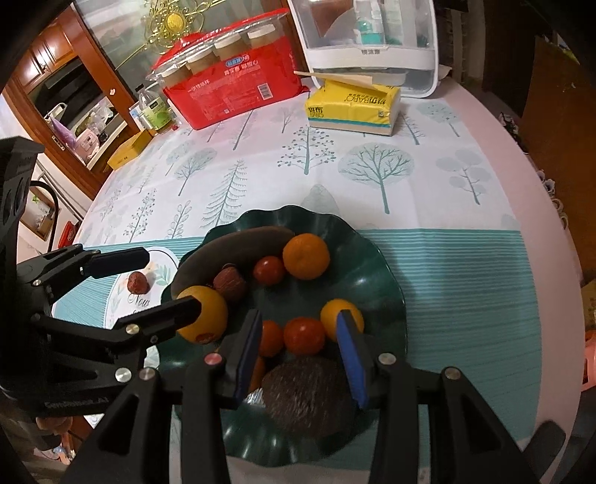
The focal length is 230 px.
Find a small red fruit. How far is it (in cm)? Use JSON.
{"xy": [270, 271], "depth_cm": 19.8}
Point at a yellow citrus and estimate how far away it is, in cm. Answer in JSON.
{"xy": [330, 311], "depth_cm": 16.6}
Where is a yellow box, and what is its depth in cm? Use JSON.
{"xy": [361, 108], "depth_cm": 25.9}
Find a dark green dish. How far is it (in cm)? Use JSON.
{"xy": [358, 276], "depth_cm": 18.6}
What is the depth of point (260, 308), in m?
0.20
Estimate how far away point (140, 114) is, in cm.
50.3
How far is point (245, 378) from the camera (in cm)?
7.6
